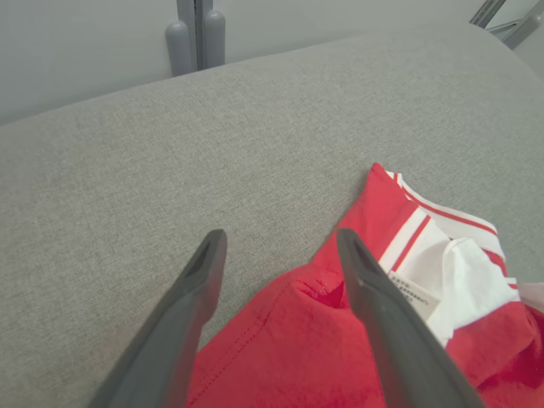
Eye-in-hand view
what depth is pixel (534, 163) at 288 mm
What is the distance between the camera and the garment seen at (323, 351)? 141 mm
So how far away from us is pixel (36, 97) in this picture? 446 mm
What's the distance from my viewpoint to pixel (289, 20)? 587 mm
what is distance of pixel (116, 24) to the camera 414 mm
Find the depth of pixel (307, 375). 143 mm
